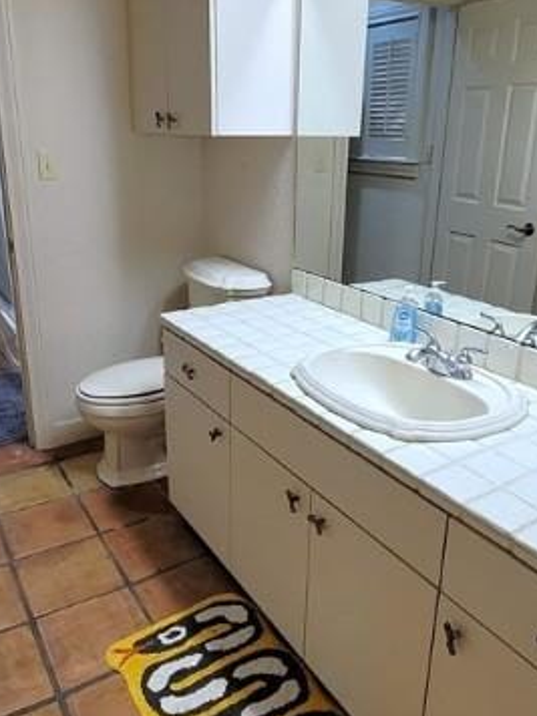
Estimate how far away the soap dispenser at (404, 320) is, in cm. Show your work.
Edge pixels: (406, 297), (403, 344)
Physical span ~ 13.2 cm
Span in pixels = sqrt((406 - 403)**2 + (344 - 297)**2) = 47 px
Focal length ~ 630 px
Depth = focal length * physical span / span in pixels = 630 * 13.2 / 47 = 176.9 cm
